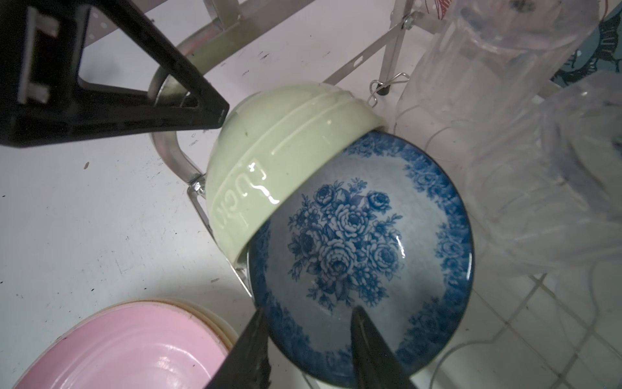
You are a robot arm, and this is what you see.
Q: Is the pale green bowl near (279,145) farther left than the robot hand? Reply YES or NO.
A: YES
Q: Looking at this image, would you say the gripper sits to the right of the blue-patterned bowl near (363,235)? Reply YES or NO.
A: NO
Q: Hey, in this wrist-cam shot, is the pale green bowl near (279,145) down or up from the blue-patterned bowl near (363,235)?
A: up
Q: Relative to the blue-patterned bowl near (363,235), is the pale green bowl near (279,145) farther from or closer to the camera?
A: closer
